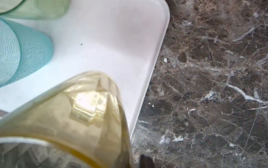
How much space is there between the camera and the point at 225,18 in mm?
318

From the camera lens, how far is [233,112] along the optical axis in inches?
13.79

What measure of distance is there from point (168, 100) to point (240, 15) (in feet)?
0.600

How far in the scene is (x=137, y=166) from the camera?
0.364 m

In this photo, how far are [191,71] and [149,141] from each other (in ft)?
0.458

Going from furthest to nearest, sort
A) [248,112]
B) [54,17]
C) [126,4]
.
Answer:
1. [248,112]
2. [126,4]
3. [54,17]

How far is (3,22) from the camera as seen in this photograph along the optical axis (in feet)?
0.656

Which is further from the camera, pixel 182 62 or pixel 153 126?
pixel 153 126

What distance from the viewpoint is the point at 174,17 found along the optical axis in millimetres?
316

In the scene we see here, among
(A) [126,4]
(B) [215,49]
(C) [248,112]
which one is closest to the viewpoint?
(A) [126,4]

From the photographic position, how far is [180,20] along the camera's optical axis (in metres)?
0.317

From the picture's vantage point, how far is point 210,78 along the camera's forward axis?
1.108 ft

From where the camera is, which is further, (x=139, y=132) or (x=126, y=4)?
(x=139, y=132)

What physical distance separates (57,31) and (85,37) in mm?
49

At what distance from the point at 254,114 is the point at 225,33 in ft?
0.474

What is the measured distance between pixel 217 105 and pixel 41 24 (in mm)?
332

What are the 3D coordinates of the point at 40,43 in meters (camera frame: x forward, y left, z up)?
(0.263, 0.134, 0.054)

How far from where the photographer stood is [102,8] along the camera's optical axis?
307 millimetres

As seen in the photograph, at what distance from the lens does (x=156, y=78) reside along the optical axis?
0.336 metres

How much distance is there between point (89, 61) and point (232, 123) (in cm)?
27.2

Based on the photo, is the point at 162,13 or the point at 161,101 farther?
the point at 161,101

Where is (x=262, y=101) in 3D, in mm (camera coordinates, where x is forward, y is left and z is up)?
(347, -226, -26)

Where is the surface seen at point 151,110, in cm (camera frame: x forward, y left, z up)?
(34.7, -3.1, -4.2)
